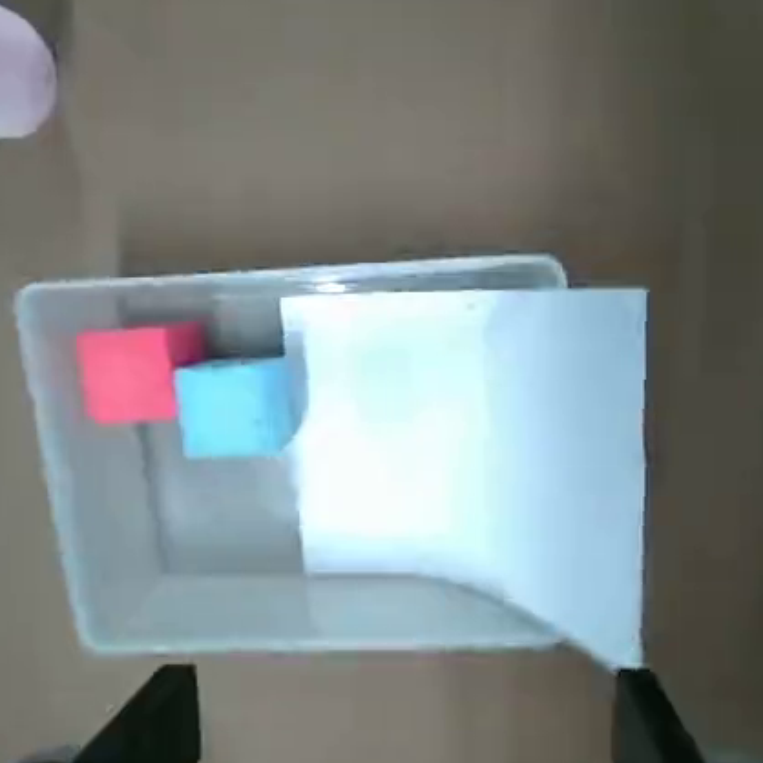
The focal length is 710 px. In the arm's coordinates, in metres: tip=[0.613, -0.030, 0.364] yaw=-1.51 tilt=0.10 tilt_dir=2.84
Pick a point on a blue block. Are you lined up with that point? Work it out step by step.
Blue block: pixel (238, 404)
Where the gripper would land: (463, 406)
Offset right in the image ≈ -0.144 m
Offset up in the image ≈ 0.012 m
Image right, in the arm's axes = (cos(yaw), sin(yaw)) = (cos(-1.51), sin(-1.51)) = (0.061, -0.998)
Image up, in the arm's axes = (-sin(yaw), cos(yaw)) = (0.998, 0.061)
Move = offset right · image right + offset up · image up = -0.144 · (0.061, -0.998) + 0.012 · (0.998, 0.061) = (0.003, 0.144) m
New position = tip + move = (0.613, -0.030) + (0.003, 0.144) = (0.616, 0.114) m
Length of the move = √(0.003² + 0.144²) = 0.144 m
Lined up (within 0.02 m)? 0.144 ≥ 0.02, so no
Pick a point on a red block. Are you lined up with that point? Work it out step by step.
Red block: pixel (137, 369)
Where the gripper would land: (463, 406)
Offset right in the image ≈ -0.207 m
Offset up in the image ≈ 0.035 m
Image right, in the arm's axes = (cos(yaw), sin(yaw)) = (cos(-1.51), sin(-1.51)) = (0.061, -0.998)
Image up, in the arm's axes = (-sin(yaw), cos(yaw)) = (0.998, 0.061)
Move = offset right · image right + offset up · image up = -0.207 · (0.061, -0.998) + 0.035 · (0.998, 0.061) = (0.022, 0.209) m
New position = tip + move = (0.613, -0.030) + (0.022, 0.209) = (0.635, 0.179) m
Length of the move = √(0.022² + 0.209²) = 0.210 m
Lined up (within 0.02 m)? 0.210 ≥ 0.02, so no
